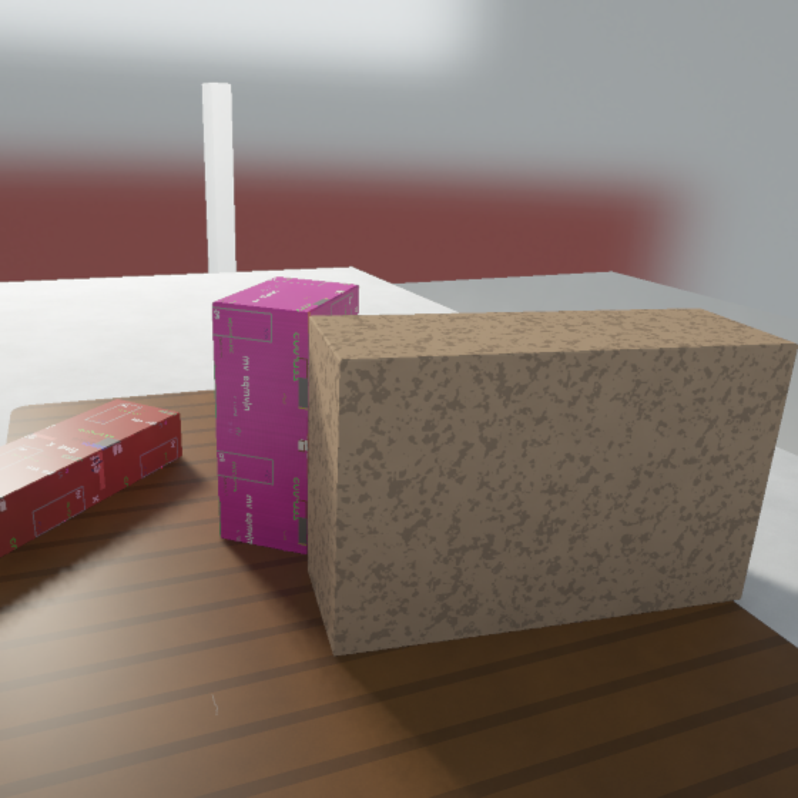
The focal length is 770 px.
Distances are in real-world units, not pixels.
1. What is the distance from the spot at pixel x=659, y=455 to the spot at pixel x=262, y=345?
Approx. 0.198 m.
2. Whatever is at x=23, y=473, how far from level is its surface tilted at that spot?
Approx. 0 deg.
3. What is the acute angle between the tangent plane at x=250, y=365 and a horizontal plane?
Approx. 90 deg.
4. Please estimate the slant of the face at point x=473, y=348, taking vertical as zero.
Approx. 89 deg.
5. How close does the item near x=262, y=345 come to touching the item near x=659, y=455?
Approx. 0.015 m.
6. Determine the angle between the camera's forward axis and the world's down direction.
Approx. 70 deg.
